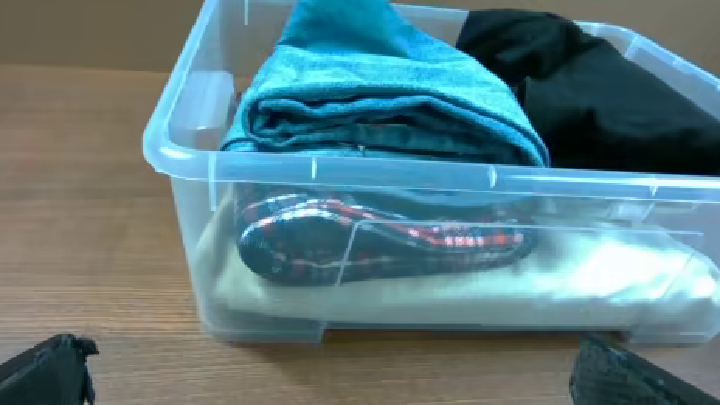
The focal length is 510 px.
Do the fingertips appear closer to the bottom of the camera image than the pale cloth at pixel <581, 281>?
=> yes
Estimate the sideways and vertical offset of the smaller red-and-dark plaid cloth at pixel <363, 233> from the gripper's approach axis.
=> 0.015 m right and 0.057 m down
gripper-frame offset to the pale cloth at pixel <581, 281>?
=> 0.143 m right, 0.106 m down and 0.164 m forward
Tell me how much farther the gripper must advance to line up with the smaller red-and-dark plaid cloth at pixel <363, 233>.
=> 0.136 m
